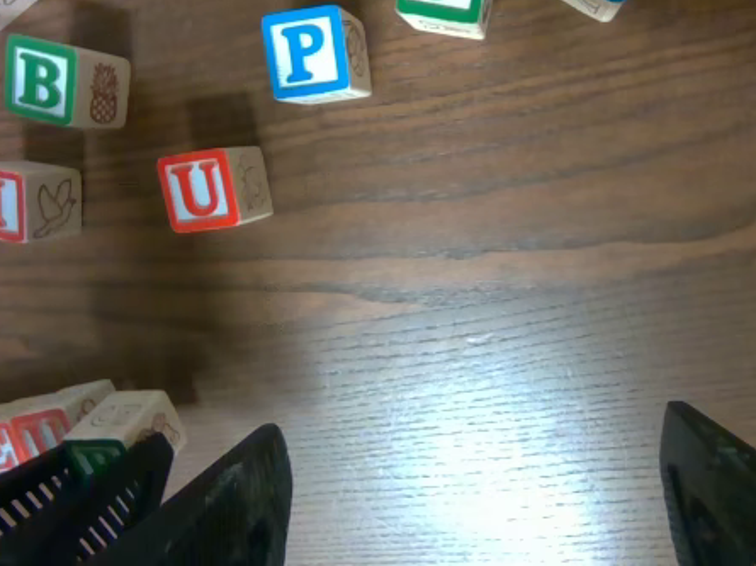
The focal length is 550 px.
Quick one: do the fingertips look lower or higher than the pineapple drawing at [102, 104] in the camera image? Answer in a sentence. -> The fingertips are lower in the camera image.
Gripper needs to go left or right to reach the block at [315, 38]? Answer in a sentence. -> Relative to my fingers, the block at [315, 38] is on my left.
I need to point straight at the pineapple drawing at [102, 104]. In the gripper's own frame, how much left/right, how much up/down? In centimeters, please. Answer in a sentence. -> To line the gripper up with the pineapple drawing at [102, 104] in its own frame, it should move 15.0 cm to the left and 3.4 cm up.
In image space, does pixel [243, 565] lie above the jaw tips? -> No.
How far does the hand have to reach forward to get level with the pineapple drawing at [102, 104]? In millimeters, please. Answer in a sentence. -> The gripper's remaining advance to be level with the pineapple drawing at [102, 104] is 161 mm.
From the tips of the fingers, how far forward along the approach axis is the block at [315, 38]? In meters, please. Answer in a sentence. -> The axial distance from the jaws to the block at [315, 38] is 0.140 m.
